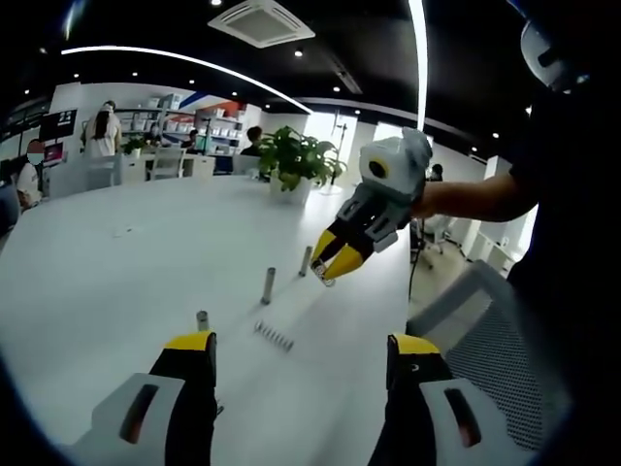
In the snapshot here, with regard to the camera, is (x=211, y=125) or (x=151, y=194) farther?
(x=211, y=125)

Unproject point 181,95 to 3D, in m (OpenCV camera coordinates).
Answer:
(-3.129, -3.683, 3.482)

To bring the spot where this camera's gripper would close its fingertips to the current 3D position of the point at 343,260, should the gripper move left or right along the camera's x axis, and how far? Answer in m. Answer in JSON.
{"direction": "right", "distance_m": 0.038}

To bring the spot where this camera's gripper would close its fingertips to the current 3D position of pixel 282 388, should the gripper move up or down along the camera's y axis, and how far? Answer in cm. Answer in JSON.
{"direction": "down", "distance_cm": 9.2}

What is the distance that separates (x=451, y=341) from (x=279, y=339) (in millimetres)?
238

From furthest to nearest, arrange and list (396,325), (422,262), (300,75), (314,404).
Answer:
1. (300,75)
2. (422,262)
3. (396,325)
4. (314,404)

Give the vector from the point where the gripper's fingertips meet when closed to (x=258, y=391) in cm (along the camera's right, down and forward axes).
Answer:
(-5.1, 9.0, 4.5)

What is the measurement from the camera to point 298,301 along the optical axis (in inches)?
12.20

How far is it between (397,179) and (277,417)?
268 millimetres

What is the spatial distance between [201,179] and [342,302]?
107.3cm

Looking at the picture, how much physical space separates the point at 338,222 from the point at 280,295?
0.148 m

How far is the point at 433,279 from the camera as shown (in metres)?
2.346

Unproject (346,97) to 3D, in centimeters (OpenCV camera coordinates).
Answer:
(104.9, -370.9, 427.5)

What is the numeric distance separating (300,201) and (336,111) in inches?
220.97

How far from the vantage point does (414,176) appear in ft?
0.638

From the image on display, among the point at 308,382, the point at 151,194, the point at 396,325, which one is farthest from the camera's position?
the point at 151,194

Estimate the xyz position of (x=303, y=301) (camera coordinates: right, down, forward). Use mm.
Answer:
(-5, 93, 313)

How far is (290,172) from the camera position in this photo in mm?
800

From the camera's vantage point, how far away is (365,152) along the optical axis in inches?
8.20

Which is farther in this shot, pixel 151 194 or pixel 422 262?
pixel 422 262

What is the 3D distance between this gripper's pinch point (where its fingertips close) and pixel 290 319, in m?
0.165

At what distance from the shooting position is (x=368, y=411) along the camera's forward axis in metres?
0.155

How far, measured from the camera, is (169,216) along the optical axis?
479mm

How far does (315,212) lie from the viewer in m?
0.855

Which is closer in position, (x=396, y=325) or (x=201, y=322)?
(x=201, y=322)

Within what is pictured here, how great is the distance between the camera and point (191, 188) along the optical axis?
2.631ft

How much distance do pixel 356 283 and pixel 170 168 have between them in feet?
9.517
